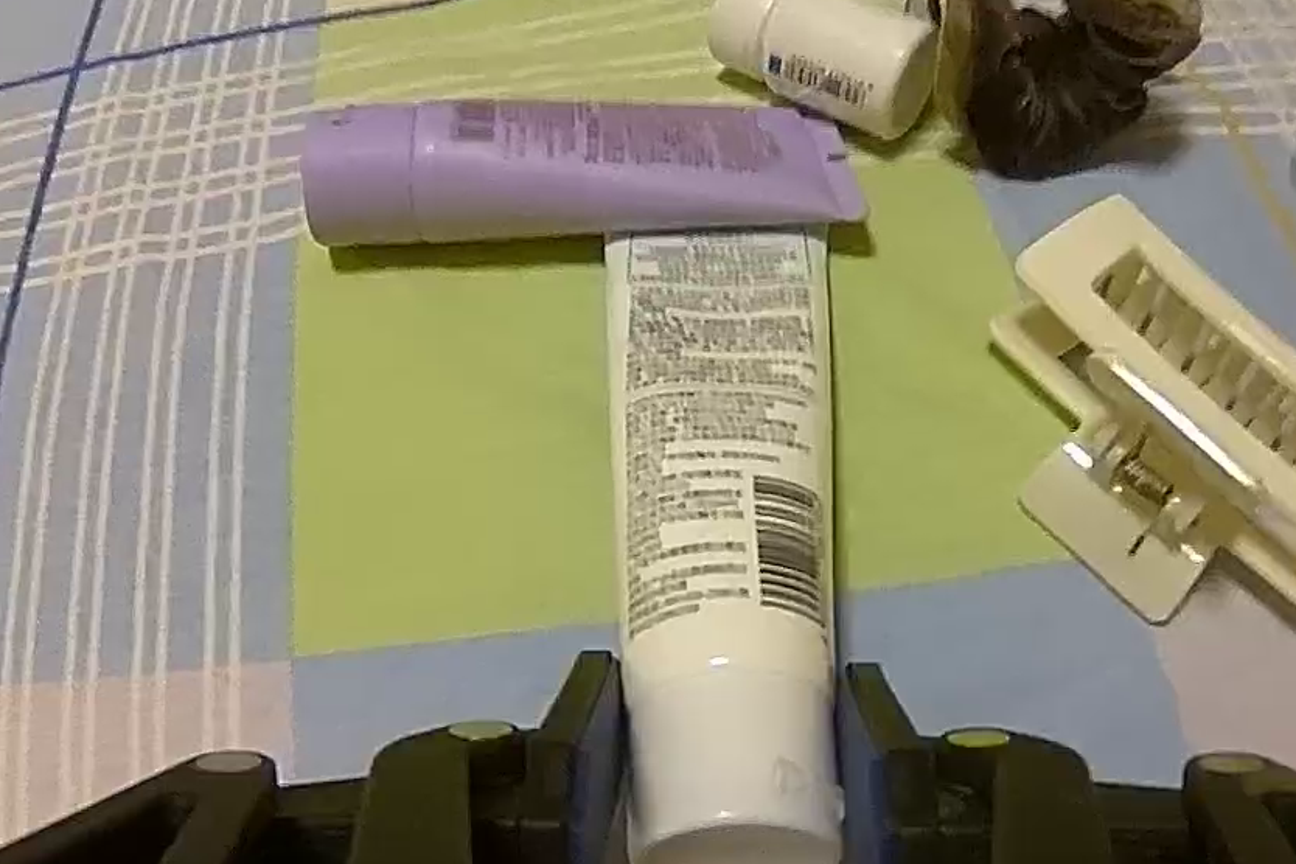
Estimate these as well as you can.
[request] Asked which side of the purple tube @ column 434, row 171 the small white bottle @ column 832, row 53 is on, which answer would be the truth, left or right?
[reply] Right.
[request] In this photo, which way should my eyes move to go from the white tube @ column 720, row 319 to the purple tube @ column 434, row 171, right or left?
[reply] Left.
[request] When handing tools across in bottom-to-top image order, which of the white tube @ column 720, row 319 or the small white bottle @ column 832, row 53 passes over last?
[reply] The small white bottle.
